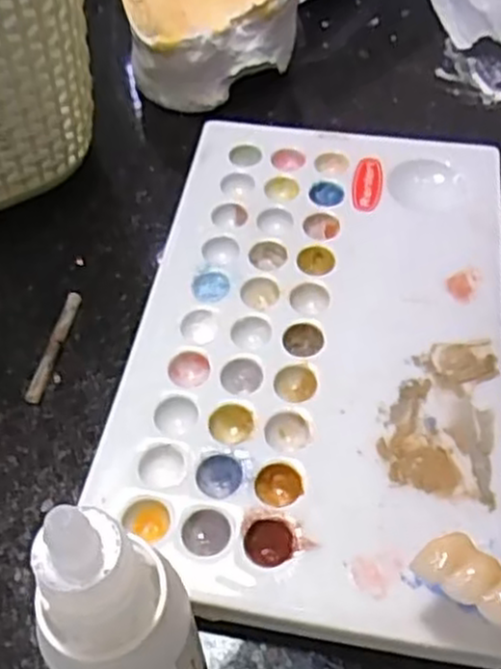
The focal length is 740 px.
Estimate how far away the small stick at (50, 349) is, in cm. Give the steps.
Edges: (79, 293), (30, 405)
Real span ≈ 3.3 cm
Span in the image = √((79 - 30)² + (405 - 293)²) = 122 px
Distance from the camera = focal length · real span / span in the image = 740 · 3.3 / 122 = 20.0 cm
